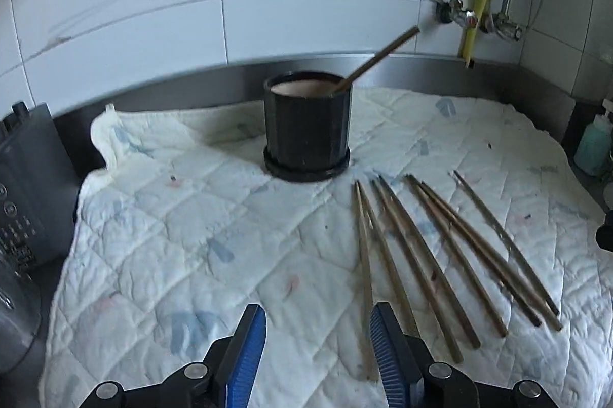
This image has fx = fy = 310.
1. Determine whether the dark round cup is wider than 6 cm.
yes
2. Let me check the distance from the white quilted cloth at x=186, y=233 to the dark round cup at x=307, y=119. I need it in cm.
18
